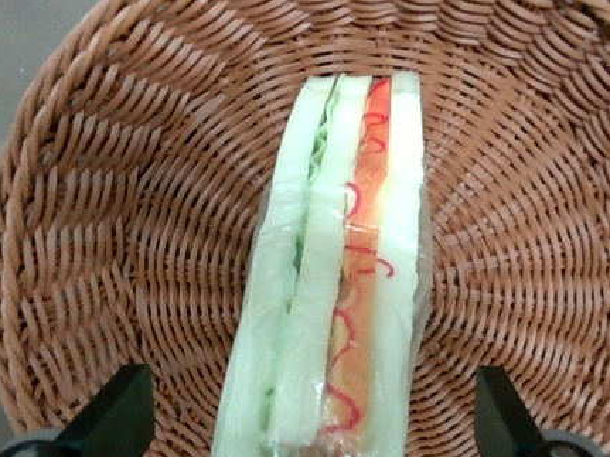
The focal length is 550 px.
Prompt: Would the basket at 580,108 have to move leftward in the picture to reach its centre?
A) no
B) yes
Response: B

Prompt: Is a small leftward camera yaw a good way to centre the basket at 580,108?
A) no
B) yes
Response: A

